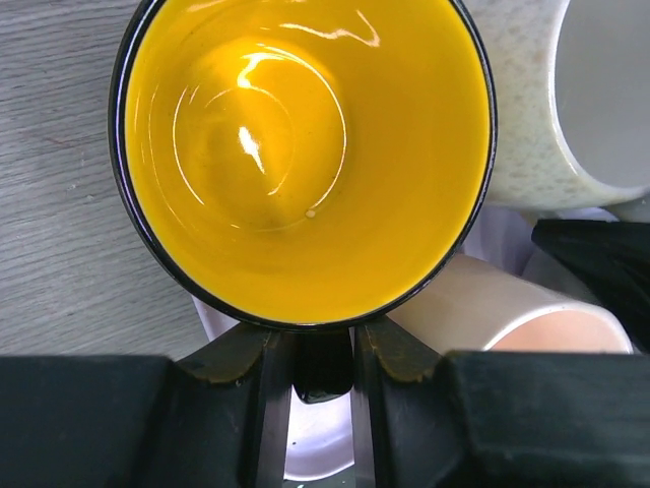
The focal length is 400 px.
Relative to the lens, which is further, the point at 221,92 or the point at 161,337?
the point at 161,337

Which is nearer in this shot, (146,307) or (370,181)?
(370,181)

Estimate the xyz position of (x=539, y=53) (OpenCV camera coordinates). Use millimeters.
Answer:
(58, -52, 106)

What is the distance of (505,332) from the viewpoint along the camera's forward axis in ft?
0.378

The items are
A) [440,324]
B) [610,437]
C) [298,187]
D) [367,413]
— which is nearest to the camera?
[610,437]

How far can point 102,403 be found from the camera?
0.032m

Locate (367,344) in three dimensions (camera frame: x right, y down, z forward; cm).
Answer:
(0.9, 2.2, 8.9)

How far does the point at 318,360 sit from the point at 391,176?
6.4 centimetres

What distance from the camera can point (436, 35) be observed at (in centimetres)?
10.4

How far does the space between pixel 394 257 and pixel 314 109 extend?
66mm

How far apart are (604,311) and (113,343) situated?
0.185 m

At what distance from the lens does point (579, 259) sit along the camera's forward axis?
0.155 meters

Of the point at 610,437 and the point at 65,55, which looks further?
the point at 65,55

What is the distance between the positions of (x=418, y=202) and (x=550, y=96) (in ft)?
0.146

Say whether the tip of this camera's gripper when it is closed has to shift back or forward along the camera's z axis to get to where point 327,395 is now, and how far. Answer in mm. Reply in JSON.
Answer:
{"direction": "back", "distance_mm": 31}

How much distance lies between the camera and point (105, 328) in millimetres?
164

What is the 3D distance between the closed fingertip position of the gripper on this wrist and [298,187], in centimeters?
4.1

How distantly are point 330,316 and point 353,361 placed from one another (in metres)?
0.016

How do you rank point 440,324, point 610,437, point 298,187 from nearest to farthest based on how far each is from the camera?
point 610,437
point 440,324
point 298,187

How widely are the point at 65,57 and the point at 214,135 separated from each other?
57mm

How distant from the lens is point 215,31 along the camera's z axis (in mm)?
112

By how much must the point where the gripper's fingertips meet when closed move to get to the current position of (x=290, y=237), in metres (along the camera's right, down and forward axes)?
(-0.011, -0.020, 0.000)

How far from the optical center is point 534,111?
108 millimetres

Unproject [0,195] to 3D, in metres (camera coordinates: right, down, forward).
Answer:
(-0.116, -0.018, 0.141)

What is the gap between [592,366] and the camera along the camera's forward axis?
34 millimetres

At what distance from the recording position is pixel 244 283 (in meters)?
0.105

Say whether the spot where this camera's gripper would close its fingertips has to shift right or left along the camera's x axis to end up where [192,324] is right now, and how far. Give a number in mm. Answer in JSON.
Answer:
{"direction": "left", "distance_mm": 57}
